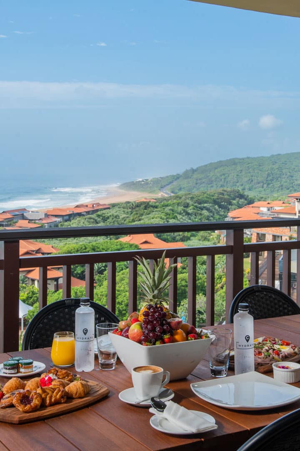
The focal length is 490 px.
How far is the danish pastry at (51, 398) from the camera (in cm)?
101.6
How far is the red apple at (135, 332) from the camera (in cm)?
114.6
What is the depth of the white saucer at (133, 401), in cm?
105.0
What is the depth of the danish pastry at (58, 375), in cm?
113.9
